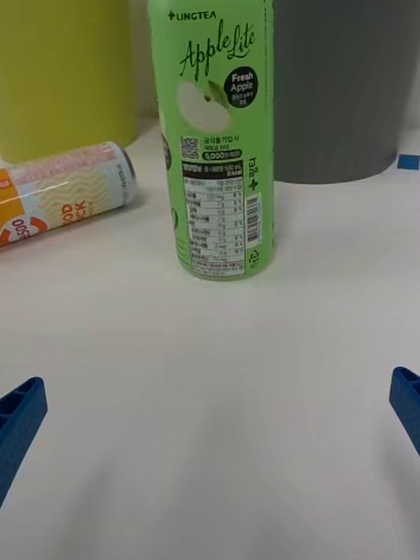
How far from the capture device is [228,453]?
0.192 meters

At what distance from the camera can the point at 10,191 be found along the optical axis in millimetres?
318

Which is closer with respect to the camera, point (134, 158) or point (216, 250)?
point (216, 250)

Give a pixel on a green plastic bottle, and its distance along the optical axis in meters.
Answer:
[211,95], 0.221 meters

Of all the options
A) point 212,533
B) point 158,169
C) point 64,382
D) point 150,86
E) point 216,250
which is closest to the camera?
point 212,533

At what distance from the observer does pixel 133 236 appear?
1.120ft

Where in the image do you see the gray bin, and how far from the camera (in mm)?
(345,12), 308 mm

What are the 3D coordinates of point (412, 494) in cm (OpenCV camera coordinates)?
(7.4, 7.8, 17.3)

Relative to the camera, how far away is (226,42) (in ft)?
0.679

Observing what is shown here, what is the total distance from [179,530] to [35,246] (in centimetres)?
23.5

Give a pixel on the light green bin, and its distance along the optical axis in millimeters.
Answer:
[30,12], 387 millimeters

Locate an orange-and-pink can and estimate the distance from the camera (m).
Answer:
(38, 198), 0.327 m

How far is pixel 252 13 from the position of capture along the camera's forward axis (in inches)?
8.07

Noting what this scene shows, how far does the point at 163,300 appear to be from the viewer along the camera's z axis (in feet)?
0.911

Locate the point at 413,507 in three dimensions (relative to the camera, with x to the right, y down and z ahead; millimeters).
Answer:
(73, 81, 169)

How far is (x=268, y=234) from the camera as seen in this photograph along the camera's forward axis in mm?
284

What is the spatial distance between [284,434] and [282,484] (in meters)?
0.022

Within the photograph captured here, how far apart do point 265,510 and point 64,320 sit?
153mm

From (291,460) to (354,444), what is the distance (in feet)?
0.089

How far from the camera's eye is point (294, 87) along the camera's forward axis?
34.6 cm

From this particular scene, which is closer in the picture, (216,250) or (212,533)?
(212,533)
